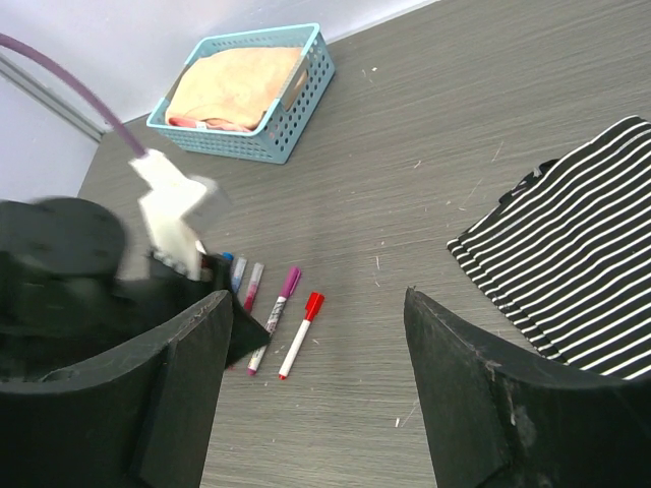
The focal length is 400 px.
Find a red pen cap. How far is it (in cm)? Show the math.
Location: (315, 302)
Endpoints: (306, 320), (319, 294)
Size in pixels = sqrt((319 - 306)^2 + (320 - 294)^2) = 29 px
Physical size ≈ 3.3 cm
Depth = focal length * physical size / size in pixels = 400 * 3.3 / 29 = 45.5 cm
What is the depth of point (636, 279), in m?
0.327
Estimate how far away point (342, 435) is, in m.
0.394
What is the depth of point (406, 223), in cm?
46.5
